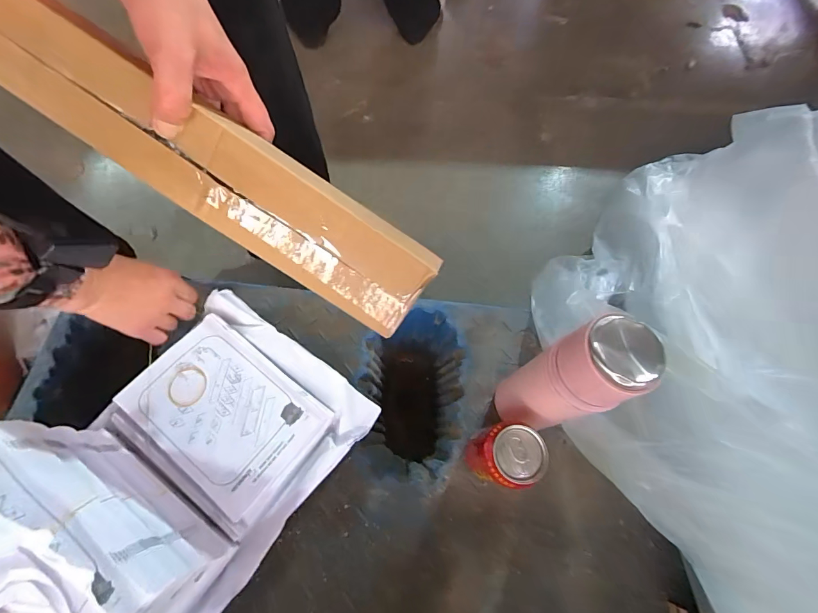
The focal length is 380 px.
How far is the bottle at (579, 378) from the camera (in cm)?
39.5
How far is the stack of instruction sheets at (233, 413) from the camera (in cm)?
45.9
